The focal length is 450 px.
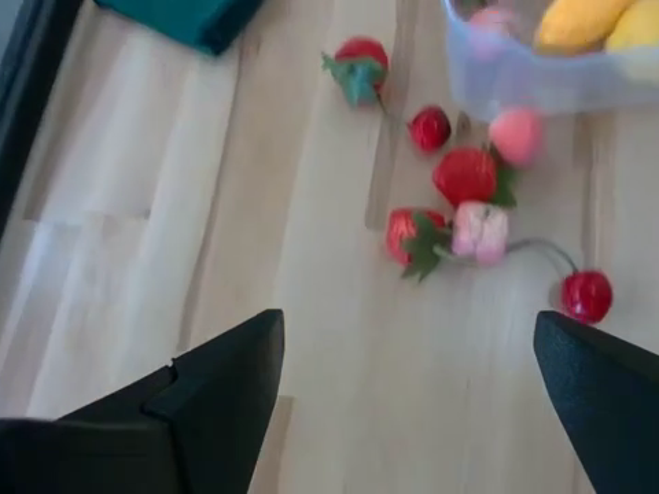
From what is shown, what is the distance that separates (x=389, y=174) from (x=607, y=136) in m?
0.122

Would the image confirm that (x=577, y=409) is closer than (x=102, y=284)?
Yes

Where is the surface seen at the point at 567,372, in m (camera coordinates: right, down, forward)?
(0.049, 0.026, 0.087)

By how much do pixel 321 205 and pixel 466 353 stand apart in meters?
0.114

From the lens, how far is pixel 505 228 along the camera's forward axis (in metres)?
0.213

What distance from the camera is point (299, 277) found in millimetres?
251

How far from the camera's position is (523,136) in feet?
0.708

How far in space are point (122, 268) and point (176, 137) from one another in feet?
0.287

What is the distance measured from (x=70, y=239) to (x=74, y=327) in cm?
5.5

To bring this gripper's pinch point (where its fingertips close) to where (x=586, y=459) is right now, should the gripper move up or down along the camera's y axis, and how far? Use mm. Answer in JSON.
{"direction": "down", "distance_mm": 21}

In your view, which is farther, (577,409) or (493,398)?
(493,398)

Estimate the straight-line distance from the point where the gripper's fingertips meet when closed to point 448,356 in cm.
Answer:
12.8

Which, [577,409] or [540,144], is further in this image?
[540,144]

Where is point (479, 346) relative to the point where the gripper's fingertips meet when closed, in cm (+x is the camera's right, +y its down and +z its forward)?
(5.7, 3.1, 11.3)

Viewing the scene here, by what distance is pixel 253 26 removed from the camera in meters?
0.300

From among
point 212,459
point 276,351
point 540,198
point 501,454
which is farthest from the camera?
point 540,198

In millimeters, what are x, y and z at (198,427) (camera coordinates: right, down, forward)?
(-19, 26, 66)

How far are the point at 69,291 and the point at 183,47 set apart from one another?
0.570 ft

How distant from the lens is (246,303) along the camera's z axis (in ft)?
0.836

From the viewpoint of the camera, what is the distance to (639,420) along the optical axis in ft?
0.218

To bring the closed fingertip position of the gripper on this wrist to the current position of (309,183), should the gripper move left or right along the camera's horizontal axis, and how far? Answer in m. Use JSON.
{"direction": "left", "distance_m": 0.031}

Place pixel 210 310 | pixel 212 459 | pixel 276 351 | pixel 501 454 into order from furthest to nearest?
pixel 210 310 > pixel 501 454 > pixel 276 351 > pixel 212 459

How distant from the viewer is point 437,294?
0.762 feet

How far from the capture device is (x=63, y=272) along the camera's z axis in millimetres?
286

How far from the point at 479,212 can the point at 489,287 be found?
42 mm

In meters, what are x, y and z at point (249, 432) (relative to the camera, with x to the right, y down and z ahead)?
(-0.015, 0.035, 0.085)

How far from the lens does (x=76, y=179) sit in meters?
0.301
